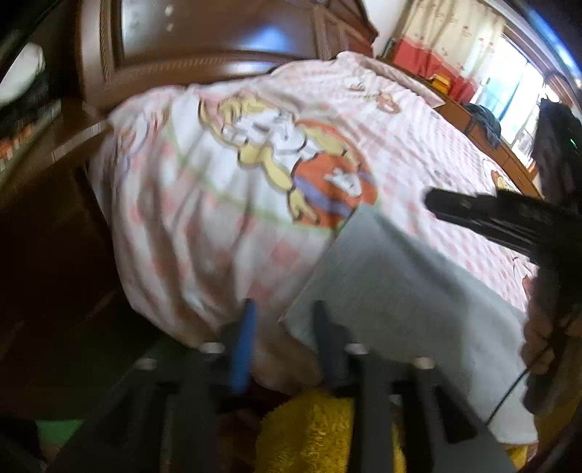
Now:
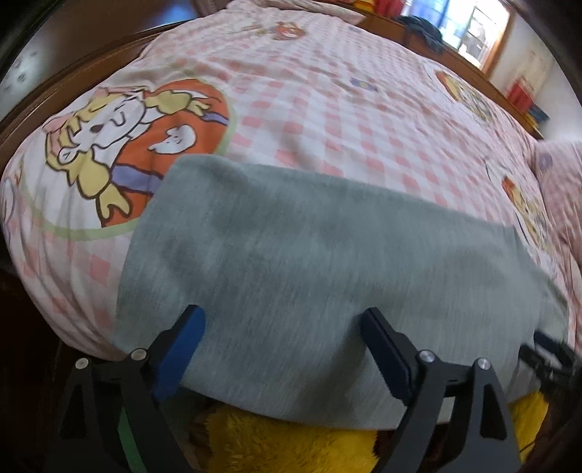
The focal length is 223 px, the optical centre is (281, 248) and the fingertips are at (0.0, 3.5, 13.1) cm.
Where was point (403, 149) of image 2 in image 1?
[466, 241]
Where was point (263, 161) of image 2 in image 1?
[402, 228]
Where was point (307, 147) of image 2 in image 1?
[422, 226]
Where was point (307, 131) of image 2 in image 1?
[421, 213]
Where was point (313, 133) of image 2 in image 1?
[423, 215]
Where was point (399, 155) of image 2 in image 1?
[464, 245]
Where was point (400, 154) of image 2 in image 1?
[465, 244]
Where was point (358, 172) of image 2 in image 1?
[445, 252]
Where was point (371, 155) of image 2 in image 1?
[451, 241]
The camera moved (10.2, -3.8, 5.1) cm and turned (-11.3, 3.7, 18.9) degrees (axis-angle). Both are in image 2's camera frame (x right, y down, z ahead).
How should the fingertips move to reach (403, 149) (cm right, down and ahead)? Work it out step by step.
Same point in image 1: (466, 241)
Lens distortion: too large to triangulate
Depth by eye ~ 19.7 cm
Right of the camera ~ 13.2 cm
Down from the camera ~ -10.6 cm
Offset = (right, down, depth) - fingertips = (13.2, -10.6, 19.7) - (0.0, 3.5, 13.1) = (13.2, -14.1, 6.6) cm
Would the fingertips close on that exact spot? no
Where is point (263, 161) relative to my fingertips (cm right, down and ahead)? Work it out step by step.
Same point in image 1: (402, 228)
Lens distortion: too large to triangulate
Depth by eye ~ 14.7 cm
Right of the camera ~ -1.3 cm
Down from the camera ~ -6.0 cm
Offset = (right, down, depth) - fingertips = (-1.3, -6.0, 14.7) - (0.0, 3.5, 13.1) = (-1.3, -9.5, 1.6) cm
Would the fingertips close on that exact spot? no
